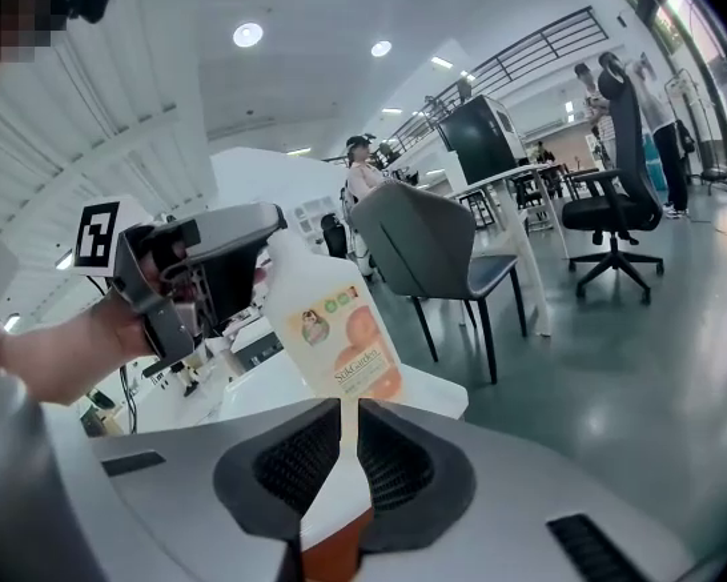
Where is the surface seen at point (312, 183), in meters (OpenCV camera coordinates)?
(-1.096, -2.385, 4.072)

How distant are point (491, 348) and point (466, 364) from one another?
280 mm

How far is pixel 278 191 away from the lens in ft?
11.829

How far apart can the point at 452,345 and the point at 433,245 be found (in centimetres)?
75.8

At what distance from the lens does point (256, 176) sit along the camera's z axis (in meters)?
3.342

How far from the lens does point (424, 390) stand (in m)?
0.275

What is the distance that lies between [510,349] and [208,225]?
1153mm

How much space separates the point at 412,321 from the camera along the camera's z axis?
156.1 cm

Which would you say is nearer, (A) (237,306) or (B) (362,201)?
(A) (237,306)

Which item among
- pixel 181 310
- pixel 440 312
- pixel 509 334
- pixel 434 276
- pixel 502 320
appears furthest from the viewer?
pixel 440 312

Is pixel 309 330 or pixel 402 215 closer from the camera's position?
pixel 309 330

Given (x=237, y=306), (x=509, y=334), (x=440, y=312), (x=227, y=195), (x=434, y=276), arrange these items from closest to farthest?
1. (x=237, y=306)
2. (x=434, y=276)
3. (x=509, y=334)
4. (x=440, y=312)
5. (x=227, y=195)

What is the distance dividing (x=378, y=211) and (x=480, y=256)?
59.3cm

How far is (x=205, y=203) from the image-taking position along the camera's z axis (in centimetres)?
269.1

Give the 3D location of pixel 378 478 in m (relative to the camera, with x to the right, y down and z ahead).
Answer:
(0.009, 0.090, 0.075)

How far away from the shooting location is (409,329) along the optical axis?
1460 mm

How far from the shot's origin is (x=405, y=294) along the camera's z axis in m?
0.838

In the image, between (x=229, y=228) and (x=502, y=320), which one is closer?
(x=229, y=228)

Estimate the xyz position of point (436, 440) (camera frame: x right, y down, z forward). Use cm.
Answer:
(2.8, 5.5, 6.3)

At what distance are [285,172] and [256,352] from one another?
4.024m

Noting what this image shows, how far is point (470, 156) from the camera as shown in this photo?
1.069 meters

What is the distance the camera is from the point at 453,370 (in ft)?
2.977

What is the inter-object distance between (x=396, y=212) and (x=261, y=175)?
13.453ft
